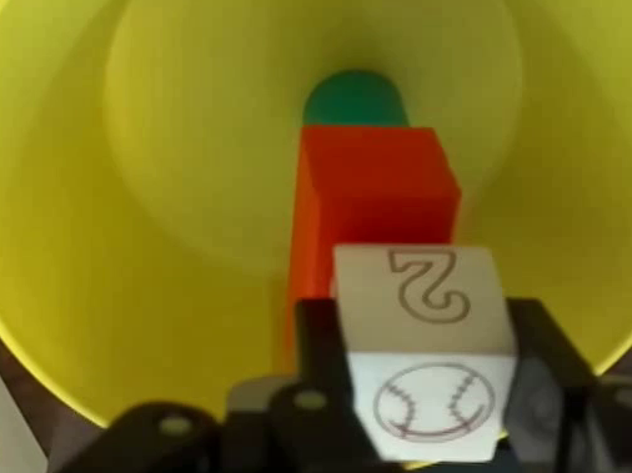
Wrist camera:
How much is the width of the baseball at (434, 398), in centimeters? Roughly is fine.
About 2 cm, judging by the image.
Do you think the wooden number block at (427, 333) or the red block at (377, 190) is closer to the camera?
the wooden number block
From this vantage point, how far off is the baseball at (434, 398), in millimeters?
About 156 mm from the camera.
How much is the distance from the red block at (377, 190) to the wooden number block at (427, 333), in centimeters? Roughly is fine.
I get 4 cm.
